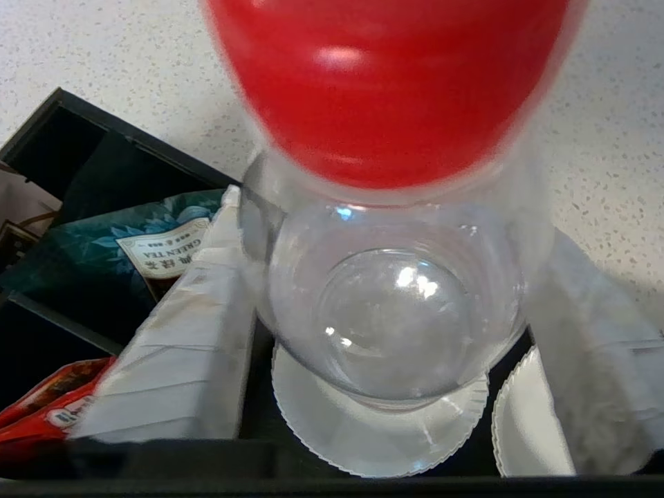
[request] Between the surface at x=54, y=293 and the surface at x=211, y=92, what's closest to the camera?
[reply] The surface at x=54, y=293.
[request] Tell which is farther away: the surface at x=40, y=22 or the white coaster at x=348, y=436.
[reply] The surface at x=40, y=22.
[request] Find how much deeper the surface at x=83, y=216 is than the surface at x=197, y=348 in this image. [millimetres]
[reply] 102 mm.
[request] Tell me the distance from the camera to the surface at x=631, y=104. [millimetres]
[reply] 275 mm.
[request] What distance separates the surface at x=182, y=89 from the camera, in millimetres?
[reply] 323 mm.
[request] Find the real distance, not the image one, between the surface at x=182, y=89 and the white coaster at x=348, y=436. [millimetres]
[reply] 260 mm.
